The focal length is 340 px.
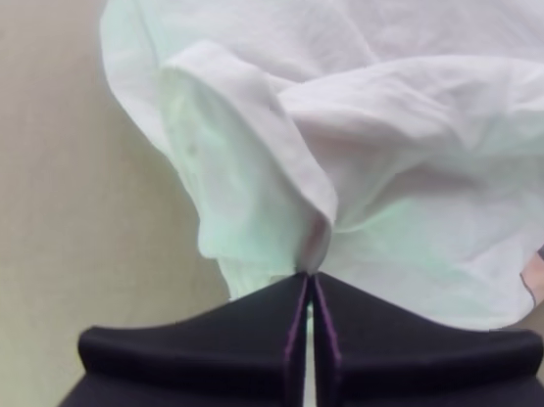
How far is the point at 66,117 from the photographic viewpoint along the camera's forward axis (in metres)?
0.177

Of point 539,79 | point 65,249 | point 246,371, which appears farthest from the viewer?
point 65,249

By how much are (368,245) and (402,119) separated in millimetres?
67

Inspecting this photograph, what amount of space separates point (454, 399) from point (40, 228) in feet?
0.691

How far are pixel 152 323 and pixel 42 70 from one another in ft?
0.592

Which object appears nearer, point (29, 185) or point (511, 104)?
point (511, 104)

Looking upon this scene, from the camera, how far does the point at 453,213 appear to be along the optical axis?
0.163 meters

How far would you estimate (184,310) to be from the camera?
0.542ft

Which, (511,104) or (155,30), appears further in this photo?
(155,30)

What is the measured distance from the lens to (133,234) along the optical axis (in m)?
0.169

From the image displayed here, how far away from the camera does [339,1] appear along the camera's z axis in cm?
17.7

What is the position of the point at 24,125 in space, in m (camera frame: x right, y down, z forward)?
(-0.165, -0.049, 0.175)

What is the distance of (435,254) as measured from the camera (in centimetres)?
16.2

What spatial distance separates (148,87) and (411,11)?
176 millimetres

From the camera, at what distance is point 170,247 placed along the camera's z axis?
16.9cm

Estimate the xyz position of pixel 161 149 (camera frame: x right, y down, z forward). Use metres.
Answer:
(-0.058, -0.028, 0.169)

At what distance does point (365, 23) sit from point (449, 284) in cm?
16.2

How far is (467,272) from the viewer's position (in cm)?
15.9

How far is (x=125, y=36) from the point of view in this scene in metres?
0.175

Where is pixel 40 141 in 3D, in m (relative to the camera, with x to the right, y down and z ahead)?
(-0.147, -0.037, 0.174)

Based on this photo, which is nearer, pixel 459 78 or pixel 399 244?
pixel 459 78

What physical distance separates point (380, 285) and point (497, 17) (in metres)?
0.226

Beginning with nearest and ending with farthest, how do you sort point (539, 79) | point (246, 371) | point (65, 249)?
point (246, 371), point (539, 79), point (65, 249)
